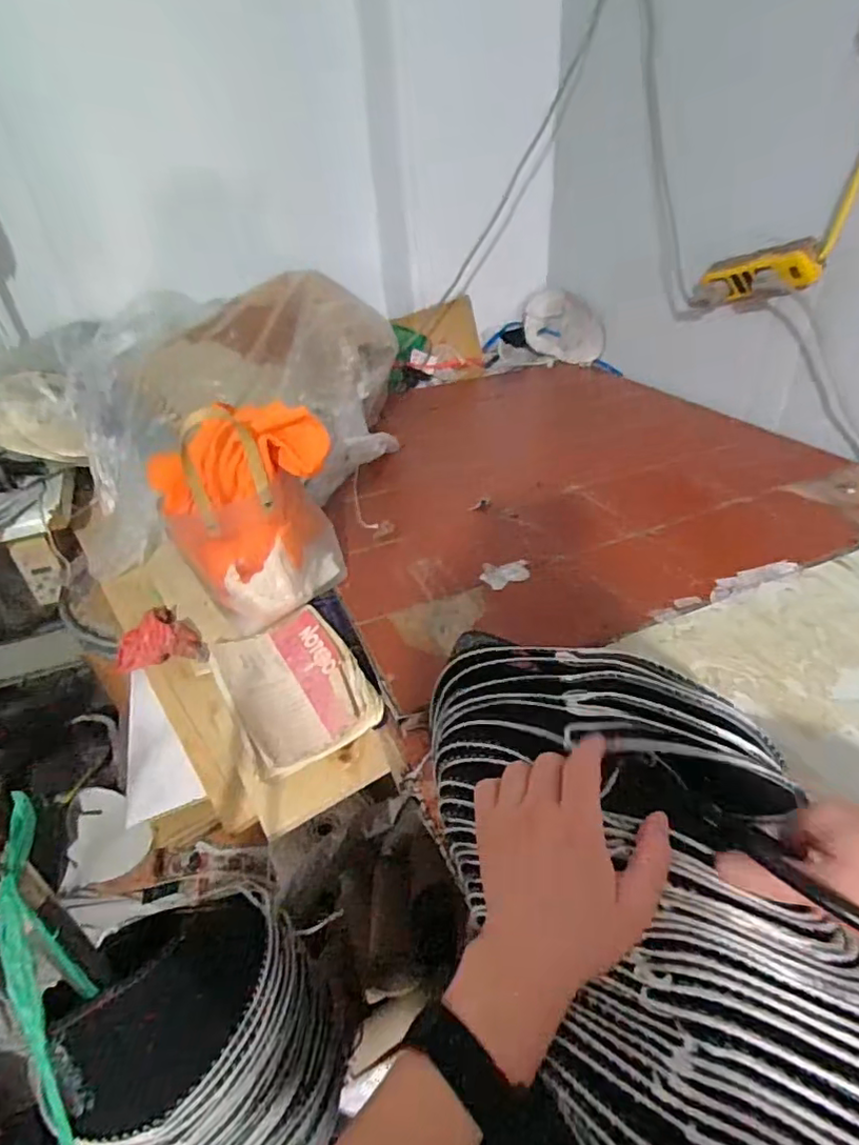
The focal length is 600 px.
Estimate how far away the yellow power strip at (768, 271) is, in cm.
94.1
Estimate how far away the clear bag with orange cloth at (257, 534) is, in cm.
68.2
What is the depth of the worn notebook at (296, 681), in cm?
65.3
